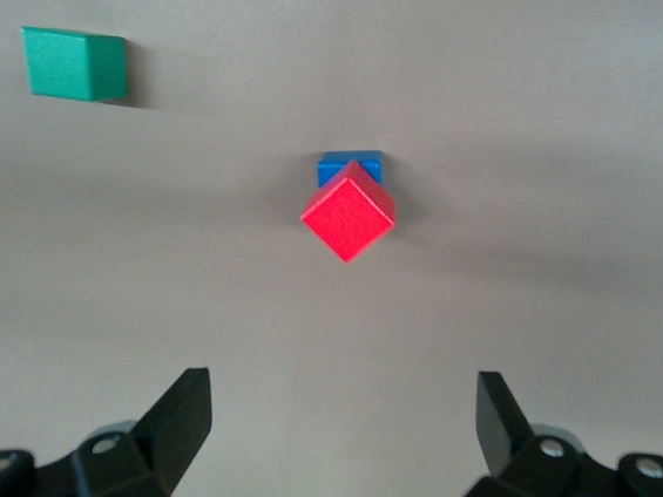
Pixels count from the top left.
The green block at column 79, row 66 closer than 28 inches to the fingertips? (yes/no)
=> yes
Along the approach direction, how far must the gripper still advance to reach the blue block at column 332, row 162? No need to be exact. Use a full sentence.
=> The blue block at column 332, row 162 lies ahead of the gripper tips, along the gripper axis, by 22 centimeters.
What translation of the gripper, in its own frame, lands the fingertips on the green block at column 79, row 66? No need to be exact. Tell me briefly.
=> It's 21 centimeters left, 15 centimeters up and 20 centimeters forward.
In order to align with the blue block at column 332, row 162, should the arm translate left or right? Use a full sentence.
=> The blue block at column 332, row 162 is positioned to the gripper's left.
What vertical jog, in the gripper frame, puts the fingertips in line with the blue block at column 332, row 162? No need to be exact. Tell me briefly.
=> The gripper should go 8 centimeters up.
